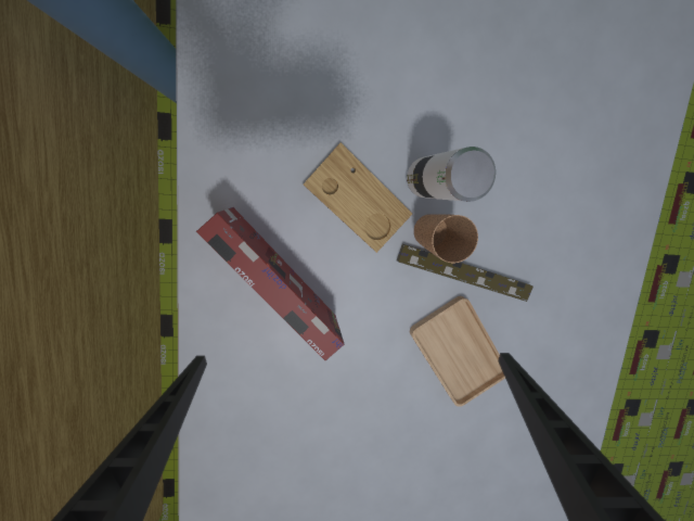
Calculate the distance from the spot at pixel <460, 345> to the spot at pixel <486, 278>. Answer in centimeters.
10.9

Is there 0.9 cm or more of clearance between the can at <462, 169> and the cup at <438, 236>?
Yes.

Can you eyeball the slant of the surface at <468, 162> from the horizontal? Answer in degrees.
0

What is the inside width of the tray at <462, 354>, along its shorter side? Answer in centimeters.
8.9

